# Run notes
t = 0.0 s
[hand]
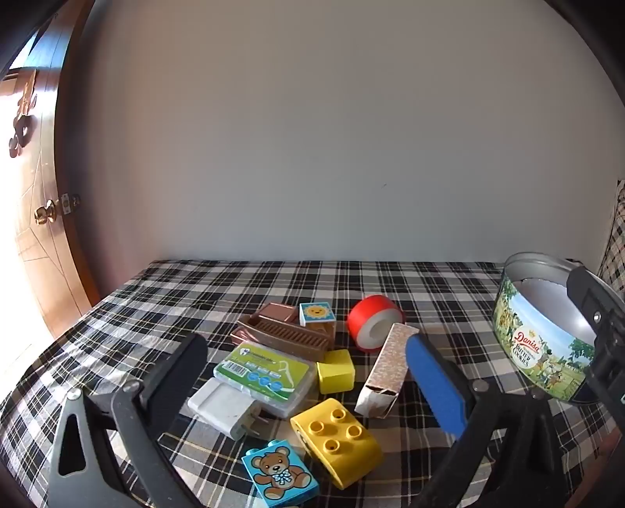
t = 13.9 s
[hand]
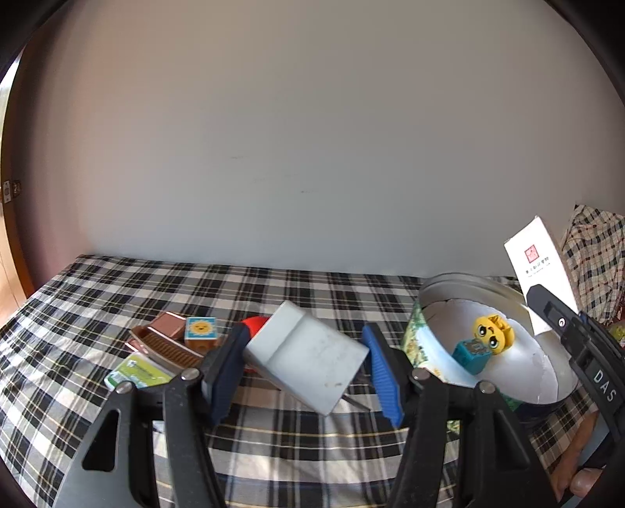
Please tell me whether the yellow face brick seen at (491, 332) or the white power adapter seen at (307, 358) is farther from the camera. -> the yellow face brick
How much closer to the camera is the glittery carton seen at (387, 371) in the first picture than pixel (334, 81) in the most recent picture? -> 13.3 cm
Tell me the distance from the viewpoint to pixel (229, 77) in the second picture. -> ~27.1 cm
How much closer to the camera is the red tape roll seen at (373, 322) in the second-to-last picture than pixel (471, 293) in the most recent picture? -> 11.6 cm
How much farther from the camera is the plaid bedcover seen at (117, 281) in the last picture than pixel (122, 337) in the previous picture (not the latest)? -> 7.0 cm
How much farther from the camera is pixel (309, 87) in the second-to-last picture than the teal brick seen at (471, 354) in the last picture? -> 11.6 cm
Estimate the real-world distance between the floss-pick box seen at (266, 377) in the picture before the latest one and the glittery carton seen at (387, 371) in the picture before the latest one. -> ~9.2 cm
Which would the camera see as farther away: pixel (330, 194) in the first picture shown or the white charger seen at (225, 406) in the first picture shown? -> pixel (330, 194) in the first picture shown
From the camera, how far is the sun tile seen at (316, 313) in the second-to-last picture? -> ~23.5 cm
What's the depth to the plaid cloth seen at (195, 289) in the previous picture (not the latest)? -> ~36.2 cm
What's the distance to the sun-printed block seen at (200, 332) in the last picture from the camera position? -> ~20.9 cm
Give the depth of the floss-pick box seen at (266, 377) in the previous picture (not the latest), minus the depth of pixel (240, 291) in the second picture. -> -16.8 cm
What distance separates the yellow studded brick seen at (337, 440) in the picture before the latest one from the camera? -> ~10.8 cm
